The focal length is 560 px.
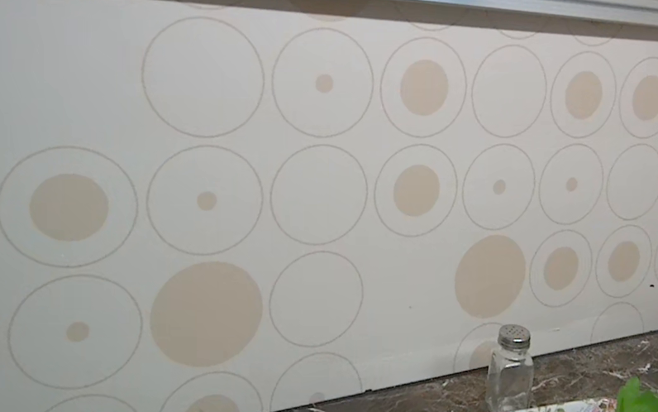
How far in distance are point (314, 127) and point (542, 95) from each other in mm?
283

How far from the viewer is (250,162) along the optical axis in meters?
0.585

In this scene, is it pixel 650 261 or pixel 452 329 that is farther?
pixel 650 261

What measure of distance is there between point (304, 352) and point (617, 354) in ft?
1.325

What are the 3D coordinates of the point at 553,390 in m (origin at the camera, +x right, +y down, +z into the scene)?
(0.265, 0.203, 0.620)

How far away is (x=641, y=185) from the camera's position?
0.712 m

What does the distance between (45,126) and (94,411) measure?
25.7 cm

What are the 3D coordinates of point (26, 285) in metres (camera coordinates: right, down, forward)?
(-0.254, 0.062, 0.568)

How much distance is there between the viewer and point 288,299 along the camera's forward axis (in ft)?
2.074

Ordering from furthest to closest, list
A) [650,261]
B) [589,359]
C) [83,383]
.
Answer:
[650,261]
[589,359]
[83,383]

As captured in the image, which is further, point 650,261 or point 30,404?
point 650,261

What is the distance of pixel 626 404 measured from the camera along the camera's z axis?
437 mm

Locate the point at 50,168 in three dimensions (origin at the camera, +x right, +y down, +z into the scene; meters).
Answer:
(-0.229, -0.033, 0.547)

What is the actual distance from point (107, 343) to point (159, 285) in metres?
0.066

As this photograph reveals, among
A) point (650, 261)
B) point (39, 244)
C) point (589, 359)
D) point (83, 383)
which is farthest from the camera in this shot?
point (650, 261)

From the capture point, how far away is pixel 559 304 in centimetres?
72.8

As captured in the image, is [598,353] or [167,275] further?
[598,353]

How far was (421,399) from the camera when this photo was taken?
0.621 m

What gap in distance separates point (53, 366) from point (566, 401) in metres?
0.518

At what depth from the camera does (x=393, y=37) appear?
1.905 ft

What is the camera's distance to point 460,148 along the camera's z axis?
63.5cm

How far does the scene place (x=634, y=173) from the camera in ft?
2.304

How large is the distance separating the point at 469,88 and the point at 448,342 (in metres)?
0.300
